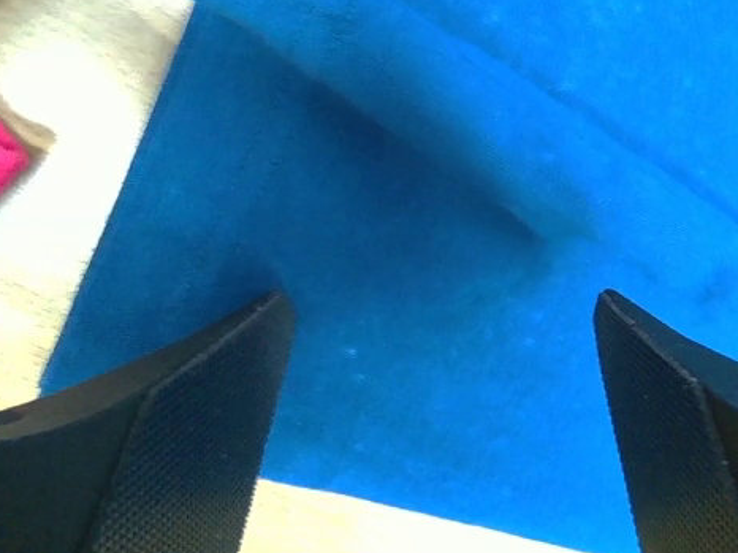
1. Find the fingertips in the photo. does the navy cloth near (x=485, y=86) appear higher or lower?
Higher
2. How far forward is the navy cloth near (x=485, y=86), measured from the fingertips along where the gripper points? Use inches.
About 1.4 inches
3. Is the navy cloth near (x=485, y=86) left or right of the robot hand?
Right
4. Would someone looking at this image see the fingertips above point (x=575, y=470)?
Yes
